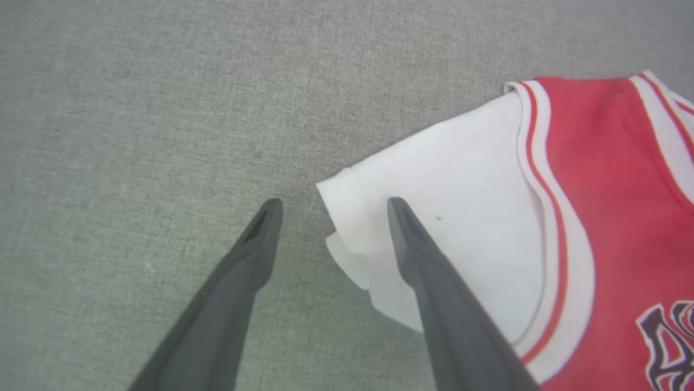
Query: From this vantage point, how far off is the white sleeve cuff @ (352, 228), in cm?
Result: Depth: 12.4 centimeters.
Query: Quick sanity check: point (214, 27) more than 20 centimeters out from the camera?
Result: no
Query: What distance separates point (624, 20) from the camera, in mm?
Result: About 180 millimeters from the camera.
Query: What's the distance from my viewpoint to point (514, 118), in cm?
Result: I'd estimate 14.4 centimeters.
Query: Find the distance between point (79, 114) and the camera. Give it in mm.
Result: Looks like 126 millimeters.
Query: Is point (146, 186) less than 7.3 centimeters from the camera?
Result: no
